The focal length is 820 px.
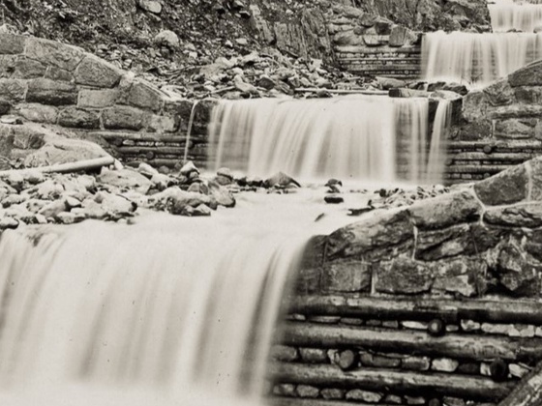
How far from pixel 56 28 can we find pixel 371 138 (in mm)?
7870

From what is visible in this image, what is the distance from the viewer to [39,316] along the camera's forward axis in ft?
22.4

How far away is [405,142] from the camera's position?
10.9 metres

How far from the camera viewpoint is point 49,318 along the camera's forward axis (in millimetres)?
6800

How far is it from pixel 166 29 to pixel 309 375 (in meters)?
12.8

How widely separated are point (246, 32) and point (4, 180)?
9994 mm

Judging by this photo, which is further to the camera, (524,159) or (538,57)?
(538,57)

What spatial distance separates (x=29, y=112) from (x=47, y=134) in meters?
1.57

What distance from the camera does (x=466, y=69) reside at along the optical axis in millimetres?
15929

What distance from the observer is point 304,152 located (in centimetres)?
1129

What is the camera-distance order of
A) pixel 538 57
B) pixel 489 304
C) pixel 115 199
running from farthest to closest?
pixel 538 57, pixel 115 199, pixel 489 304

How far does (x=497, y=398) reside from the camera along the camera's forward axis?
5.56 metres

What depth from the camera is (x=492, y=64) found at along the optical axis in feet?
51.3

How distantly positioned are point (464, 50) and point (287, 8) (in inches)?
205

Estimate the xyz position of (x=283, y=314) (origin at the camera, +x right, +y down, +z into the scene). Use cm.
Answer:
(9, 85, 624)

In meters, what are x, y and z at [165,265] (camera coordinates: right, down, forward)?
(-0.87, 0.51, 6.78)

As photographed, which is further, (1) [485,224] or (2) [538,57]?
(2) [538,57]

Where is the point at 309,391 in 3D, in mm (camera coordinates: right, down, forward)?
(282, 1397, 6035)

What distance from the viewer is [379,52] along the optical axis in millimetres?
17436

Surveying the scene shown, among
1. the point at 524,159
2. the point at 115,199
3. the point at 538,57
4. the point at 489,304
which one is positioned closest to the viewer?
the point at 489,304

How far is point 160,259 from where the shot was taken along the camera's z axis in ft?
22.4

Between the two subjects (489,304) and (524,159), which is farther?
(524,159)

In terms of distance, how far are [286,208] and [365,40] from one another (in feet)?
31.6
